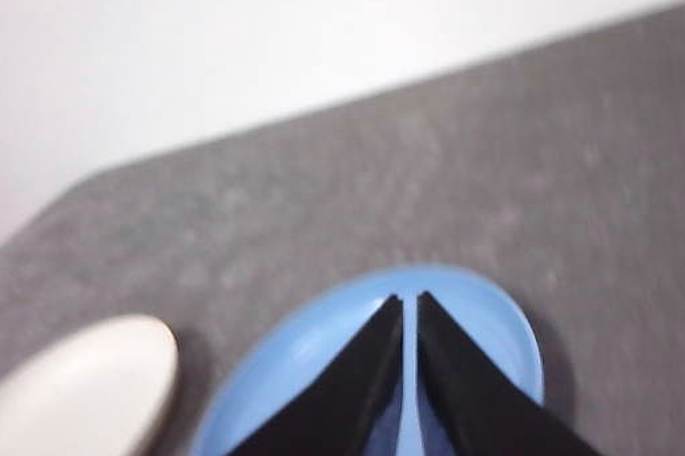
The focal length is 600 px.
jaw alignment to the white plate at (71, 398)	left: 256 mm, down: 256 mm
end effector to the white plate at (71, 398) axial	260 mm
the blue plate at (503, 338) lateral offset from the gripper axis	right: 54 mm
wrist image vertical delta from the tool axis to the blue plate at (503, 338)	down: 139 mm
TCP to the blue plate at (503, 338) along tool axis	177 mm
